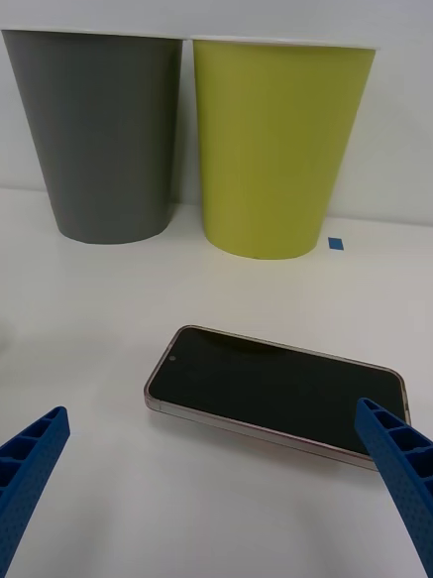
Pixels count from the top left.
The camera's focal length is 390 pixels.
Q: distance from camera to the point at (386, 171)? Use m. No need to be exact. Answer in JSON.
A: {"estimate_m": 0.58}
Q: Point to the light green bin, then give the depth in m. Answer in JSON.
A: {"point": [274, 153], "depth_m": 0.41}
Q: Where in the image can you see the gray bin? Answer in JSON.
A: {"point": [99, 143]}
